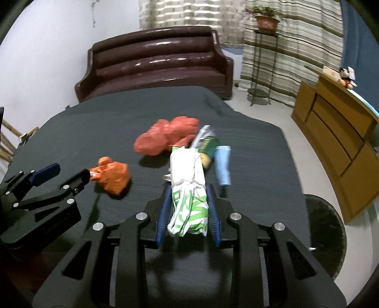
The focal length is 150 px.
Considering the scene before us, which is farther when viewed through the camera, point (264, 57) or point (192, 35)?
point (192, 35)

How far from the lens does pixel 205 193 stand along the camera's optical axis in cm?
10.7

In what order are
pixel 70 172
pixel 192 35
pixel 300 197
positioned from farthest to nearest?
pixel 192 35
pixel 70 172
pixel 300 197

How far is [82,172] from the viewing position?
12.8 cm

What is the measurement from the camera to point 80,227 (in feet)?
0.427

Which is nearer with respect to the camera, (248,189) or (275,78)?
(248,189)

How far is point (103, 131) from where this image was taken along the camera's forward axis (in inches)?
10.95

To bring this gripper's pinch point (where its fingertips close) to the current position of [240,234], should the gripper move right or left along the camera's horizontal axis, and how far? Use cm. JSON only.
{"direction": "right", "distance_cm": 2.4}

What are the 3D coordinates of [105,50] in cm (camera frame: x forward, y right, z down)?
(137.7, -115.9, -142.4)

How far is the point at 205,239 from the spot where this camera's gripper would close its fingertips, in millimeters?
51

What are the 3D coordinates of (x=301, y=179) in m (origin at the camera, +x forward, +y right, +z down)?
(0.818, 0.804, 0.184)

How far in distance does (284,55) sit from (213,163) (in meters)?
1.954

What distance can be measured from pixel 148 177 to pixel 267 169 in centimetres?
16.6

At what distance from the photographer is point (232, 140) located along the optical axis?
0.767ft

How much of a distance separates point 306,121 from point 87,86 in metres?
2.453

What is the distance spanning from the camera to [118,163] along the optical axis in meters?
0.161

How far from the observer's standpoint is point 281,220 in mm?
132

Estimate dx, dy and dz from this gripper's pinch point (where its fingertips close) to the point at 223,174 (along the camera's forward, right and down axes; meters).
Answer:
(0.037, 0.037, -0.013)

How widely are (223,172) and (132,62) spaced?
6.675ft

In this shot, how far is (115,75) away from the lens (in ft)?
5.135

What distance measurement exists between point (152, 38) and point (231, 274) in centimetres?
221.3

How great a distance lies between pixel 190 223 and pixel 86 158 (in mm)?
231

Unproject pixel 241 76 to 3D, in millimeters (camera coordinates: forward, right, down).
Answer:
(1817, 752, -1118)

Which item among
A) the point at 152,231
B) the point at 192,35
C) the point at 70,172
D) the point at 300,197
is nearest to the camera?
the point at 152,231

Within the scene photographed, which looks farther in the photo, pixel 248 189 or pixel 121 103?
pixel 121 103

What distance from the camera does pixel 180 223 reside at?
0.089 metres

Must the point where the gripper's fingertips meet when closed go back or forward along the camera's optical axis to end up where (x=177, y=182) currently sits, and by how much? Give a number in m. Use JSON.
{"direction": "back", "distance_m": 0.019}
